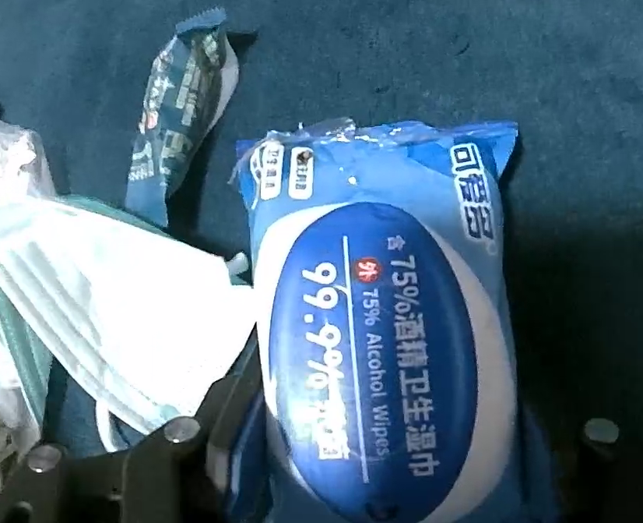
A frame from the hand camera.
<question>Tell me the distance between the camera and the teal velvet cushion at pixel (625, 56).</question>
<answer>11 centimetres</answer>
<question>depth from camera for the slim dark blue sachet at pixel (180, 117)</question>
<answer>15 centimetres</answer>
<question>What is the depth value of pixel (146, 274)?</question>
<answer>12 centimetres</answer>
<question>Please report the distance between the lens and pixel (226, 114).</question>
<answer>16 centimetres</answer>
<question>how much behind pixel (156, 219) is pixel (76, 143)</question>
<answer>4 centimetres</answer>
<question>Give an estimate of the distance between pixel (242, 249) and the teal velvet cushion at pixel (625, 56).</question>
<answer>13 centimetres</answer>
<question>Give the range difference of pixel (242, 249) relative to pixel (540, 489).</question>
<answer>7 centimetres</answer>
